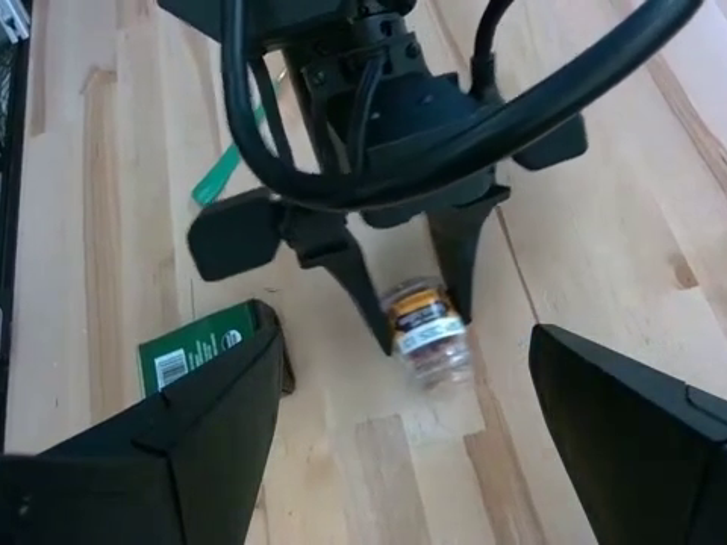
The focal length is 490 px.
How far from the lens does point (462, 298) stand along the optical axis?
26.7 centimetres

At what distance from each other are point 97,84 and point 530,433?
0.449 m

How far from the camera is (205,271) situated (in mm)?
216

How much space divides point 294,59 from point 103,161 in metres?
0.270

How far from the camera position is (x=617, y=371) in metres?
0.083

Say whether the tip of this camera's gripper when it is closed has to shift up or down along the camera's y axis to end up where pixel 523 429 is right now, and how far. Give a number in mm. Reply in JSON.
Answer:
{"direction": "down", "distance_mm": 65}

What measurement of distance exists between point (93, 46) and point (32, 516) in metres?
0.529

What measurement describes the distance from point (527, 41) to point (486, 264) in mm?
166

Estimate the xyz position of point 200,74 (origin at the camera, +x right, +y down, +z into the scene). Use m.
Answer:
(-0.135, -0.164, 0.408)

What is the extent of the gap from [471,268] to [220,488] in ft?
0.674

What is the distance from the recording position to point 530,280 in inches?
11.19

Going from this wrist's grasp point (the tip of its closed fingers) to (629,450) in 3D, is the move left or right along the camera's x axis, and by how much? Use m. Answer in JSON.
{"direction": "right", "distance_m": 0.030}

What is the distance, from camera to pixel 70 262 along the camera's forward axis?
378 mm

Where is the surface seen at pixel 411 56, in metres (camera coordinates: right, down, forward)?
(0.020, -0.091, 0.206)

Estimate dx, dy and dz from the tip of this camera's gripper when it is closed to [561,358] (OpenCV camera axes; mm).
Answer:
(28, -1, -10)

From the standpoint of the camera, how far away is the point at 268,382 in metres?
0.093

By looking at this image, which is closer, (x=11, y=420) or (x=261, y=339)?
(x=261, y=339)

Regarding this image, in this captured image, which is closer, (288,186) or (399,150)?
(288,186)

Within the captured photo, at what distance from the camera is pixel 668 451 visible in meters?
0.069

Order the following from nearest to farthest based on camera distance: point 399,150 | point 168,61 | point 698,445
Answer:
1. point 698,445
2. point 399,150
3. point 168,61

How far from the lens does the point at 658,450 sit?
7.1 cm

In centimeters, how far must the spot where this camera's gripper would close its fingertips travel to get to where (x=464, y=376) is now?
17.8

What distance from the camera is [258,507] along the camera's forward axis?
283 mm

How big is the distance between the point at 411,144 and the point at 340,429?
181mm

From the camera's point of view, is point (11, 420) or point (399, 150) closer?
point (399, 150)

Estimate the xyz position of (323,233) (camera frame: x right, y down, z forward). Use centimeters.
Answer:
(-1.8, -1.8, 22.6)

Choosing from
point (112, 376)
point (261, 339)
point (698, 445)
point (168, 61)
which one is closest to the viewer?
point (698, 445)
